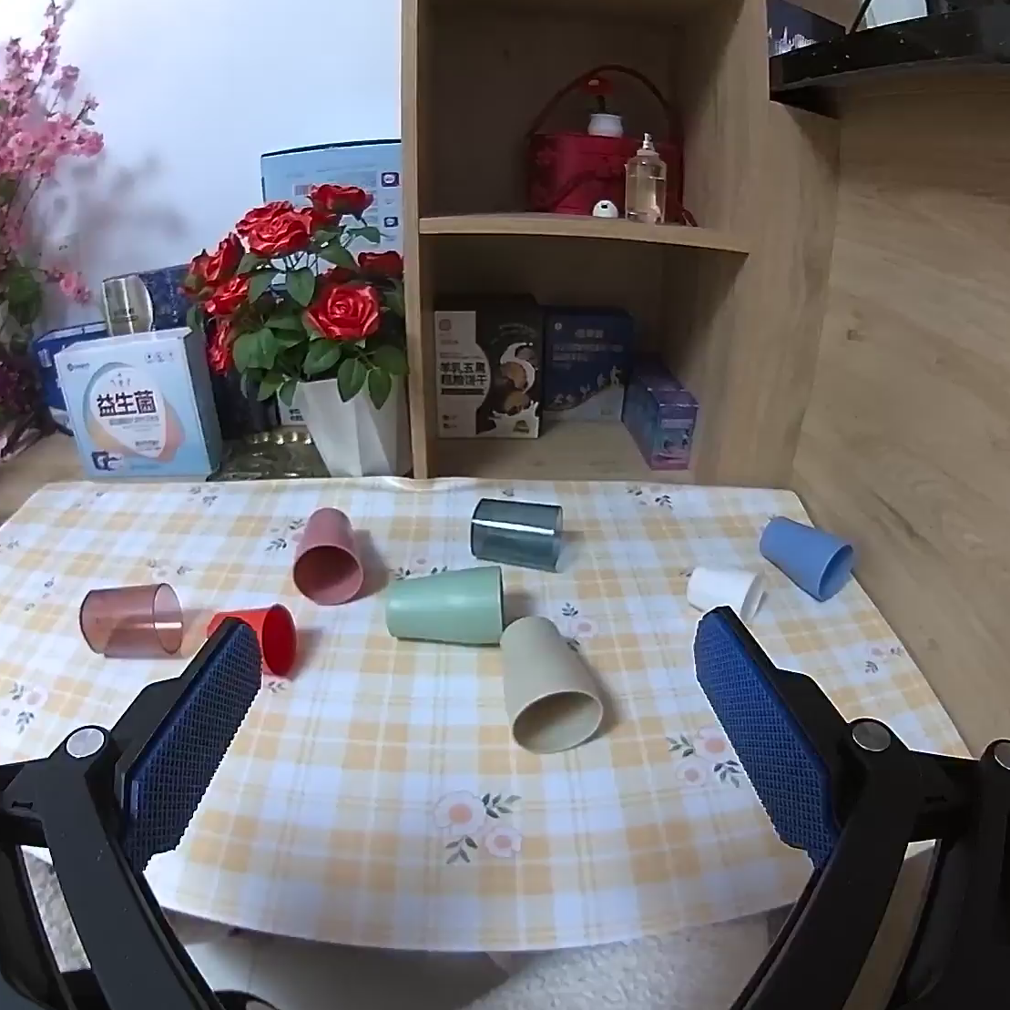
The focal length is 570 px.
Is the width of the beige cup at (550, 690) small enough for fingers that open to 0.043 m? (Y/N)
N

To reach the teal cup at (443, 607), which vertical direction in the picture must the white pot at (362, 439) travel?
Down

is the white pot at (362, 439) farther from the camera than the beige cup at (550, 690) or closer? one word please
Farther

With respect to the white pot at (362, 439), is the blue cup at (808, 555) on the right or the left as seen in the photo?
Right

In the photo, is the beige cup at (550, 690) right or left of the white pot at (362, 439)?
Right

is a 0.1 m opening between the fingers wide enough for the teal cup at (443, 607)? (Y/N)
Y

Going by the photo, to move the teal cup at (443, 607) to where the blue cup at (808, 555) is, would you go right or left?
Right

